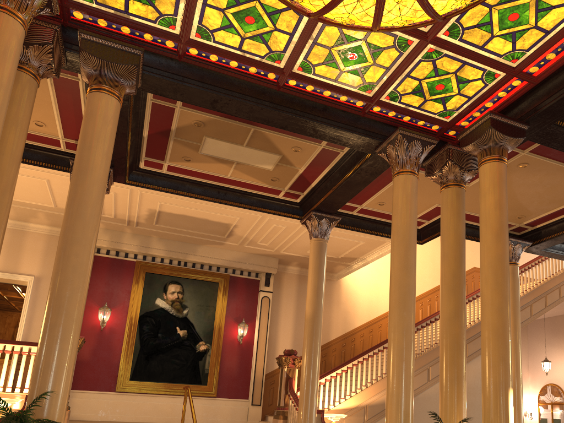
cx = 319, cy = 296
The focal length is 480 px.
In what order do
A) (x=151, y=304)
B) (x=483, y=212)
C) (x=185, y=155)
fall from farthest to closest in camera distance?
1. (x=151, y=304)
2. (x=185, y=155)
3. (x=483, y=212)

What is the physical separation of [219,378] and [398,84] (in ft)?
30.6

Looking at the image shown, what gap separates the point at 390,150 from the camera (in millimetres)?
6809

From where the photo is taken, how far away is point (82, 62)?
17.1 feet

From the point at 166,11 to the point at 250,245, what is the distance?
26.3 ft

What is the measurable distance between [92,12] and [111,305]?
27.7ft

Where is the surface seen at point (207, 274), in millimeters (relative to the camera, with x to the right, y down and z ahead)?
(-3169, -642, 13469)

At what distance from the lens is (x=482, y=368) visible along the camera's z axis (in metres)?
5.78

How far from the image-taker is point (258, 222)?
1135 cm

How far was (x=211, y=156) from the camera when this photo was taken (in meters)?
8.20

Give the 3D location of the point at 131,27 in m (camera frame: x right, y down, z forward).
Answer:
(-2.14, -3.00, 5.34)

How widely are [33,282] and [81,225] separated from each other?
28.0 feet

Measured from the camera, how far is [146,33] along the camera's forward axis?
5.49 metres

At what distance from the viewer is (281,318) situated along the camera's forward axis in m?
14.4

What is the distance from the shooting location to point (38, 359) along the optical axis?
456cm

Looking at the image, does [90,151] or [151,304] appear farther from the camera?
[151,304]

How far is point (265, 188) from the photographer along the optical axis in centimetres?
928

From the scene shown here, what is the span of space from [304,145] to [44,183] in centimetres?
582

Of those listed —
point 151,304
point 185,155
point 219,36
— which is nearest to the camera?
point 219,36

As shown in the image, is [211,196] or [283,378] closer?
[211,196]

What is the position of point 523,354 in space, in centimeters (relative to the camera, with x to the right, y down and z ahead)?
(762, 214, 1782)

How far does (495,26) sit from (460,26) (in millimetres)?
372

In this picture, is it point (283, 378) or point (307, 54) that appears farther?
point (283, 378)
